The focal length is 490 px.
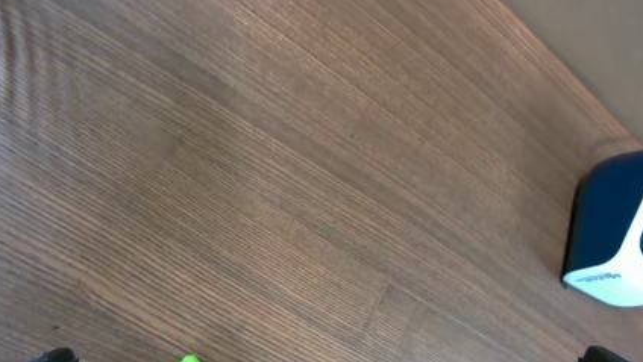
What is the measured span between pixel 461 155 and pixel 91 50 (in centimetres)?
26.6

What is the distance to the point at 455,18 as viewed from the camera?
41.2 cm

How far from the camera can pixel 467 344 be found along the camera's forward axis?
351mm

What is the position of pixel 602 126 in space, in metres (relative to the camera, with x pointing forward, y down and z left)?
(0.475, -0.053, -0.275)

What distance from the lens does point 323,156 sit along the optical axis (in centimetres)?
32.9

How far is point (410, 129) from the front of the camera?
1.203ft

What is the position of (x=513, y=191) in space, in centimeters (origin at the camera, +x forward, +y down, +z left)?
(40.2, 0.9, -15.8)

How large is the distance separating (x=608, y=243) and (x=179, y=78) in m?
0.334

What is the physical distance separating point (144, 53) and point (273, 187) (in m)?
0.108

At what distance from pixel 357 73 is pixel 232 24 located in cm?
9.2

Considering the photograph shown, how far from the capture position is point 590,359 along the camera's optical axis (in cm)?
8.8

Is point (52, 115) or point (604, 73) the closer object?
point (52, 115)

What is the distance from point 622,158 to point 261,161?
30.4 centimetres

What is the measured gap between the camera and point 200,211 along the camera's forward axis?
0.286 metres

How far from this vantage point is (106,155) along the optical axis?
0.269 metres

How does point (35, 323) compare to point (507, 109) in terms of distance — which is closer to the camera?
point (35, 323)

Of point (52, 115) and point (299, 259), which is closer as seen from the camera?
point (52, 115)

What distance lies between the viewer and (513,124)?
1.370ft

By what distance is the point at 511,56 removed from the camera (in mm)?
435

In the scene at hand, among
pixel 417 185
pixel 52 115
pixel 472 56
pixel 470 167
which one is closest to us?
pixel 52 115

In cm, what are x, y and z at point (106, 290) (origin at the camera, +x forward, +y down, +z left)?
(25.5, 5.7, 11.1)

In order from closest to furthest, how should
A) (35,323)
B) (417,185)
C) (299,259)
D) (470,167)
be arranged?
(35,323)
(299,259)
(417,185)
(470,167)

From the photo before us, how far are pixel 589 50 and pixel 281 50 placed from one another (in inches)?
11.80
